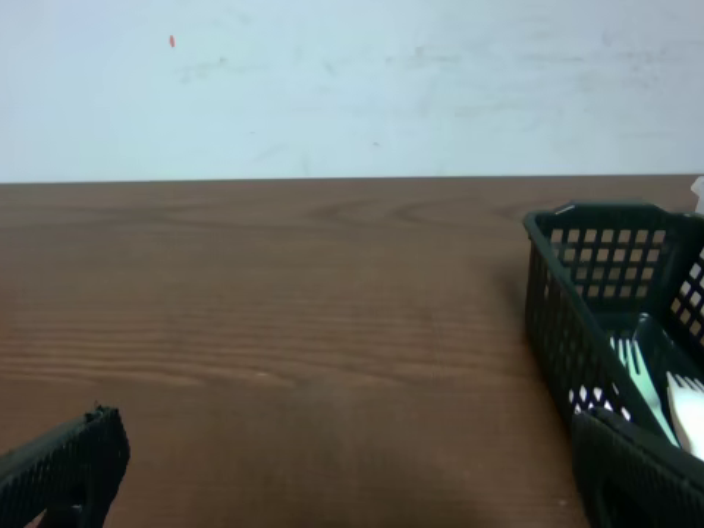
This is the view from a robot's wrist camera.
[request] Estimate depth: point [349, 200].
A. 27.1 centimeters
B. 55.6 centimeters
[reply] B
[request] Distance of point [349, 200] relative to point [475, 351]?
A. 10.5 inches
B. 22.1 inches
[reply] A
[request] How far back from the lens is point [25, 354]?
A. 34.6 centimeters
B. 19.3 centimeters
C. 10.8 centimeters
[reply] A
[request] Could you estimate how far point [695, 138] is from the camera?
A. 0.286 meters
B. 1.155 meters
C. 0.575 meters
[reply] C
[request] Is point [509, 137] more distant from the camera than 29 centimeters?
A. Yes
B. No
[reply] A
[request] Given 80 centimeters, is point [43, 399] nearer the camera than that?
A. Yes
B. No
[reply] A
